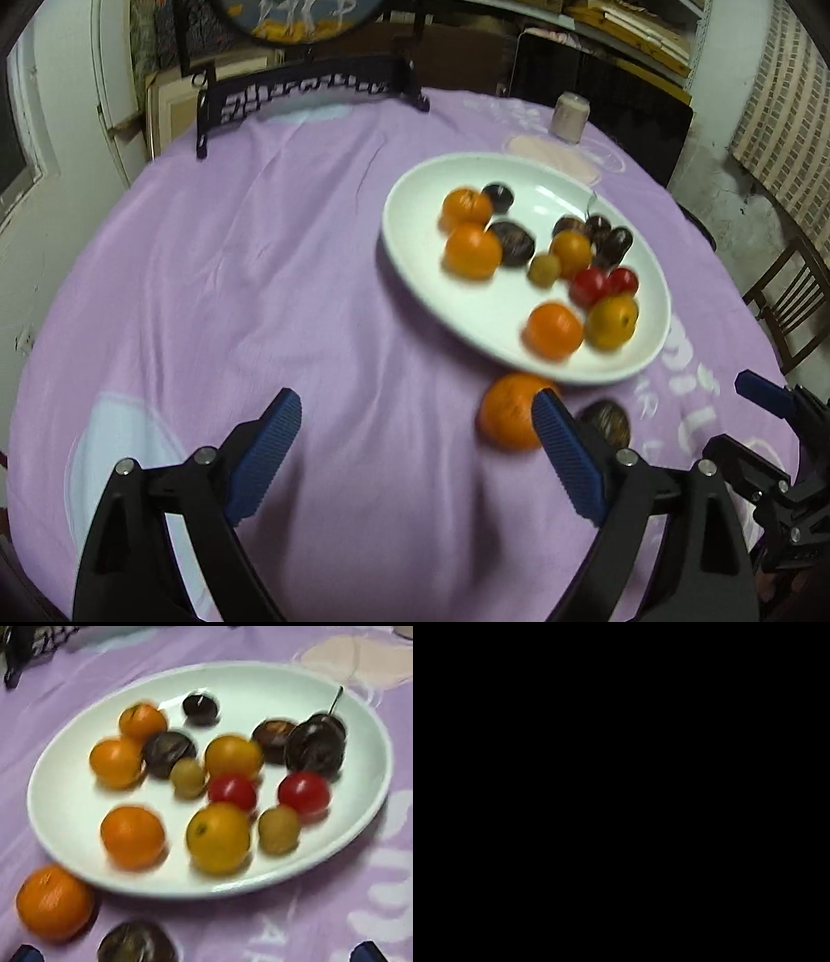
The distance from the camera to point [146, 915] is 209mm.
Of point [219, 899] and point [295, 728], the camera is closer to point [219, 899].
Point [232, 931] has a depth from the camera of 193mm.
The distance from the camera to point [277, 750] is 272mm.
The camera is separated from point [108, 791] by 290mm.
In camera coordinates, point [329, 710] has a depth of 304mm.
